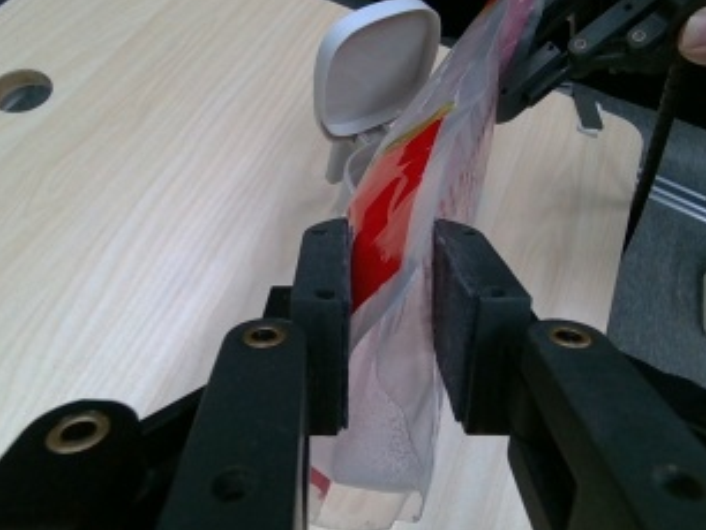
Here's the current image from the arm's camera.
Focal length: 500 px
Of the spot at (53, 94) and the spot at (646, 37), the spot at (646, 37) is higher.
